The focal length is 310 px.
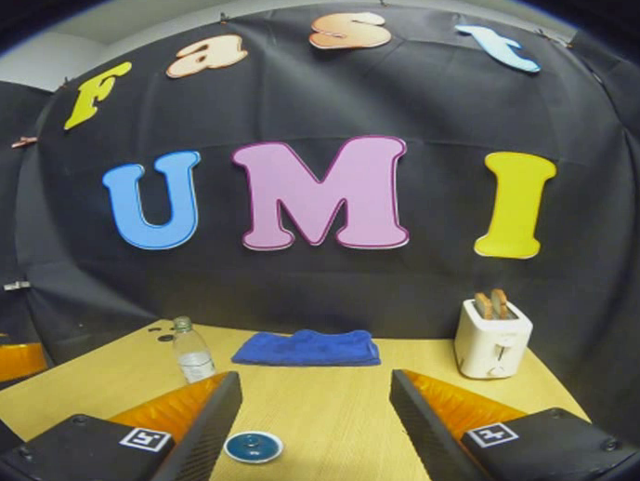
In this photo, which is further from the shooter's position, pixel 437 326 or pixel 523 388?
pixel 437 326

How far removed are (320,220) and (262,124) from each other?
28.8 cm

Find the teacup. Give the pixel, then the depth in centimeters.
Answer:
[253,447], 33.7 centimeters

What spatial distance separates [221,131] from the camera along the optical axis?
2.124ft

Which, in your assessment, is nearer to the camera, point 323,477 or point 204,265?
point 323,477

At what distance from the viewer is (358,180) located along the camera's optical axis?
0.62 m

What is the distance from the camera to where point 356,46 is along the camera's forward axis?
0.54 m

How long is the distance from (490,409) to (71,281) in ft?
3.74

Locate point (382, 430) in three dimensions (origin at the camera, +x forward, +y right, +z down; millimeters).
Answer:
(385, 106, 348)

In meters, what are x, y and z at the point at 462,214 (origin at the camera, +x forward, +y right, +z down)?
(0.596, 0.310, -0.071)

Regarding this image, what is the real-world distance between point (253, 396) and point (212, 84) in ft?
2.71

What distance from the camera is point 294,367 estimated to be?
1.993 feet

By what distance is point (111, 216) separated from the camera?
2.388 feet

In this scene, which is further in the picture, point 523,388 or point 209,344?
point 209,344

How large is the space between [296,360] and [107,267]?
698 mm

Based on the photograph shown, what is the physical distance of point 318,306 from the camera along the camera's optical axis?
28.12 inches

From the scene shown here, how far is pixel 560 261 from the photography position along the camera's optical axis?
1.836 ft

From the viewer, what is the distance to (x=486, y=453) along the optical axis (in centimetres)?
5.3

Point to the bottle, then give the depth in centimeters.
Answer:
[193, 356], 42.3 centimeters
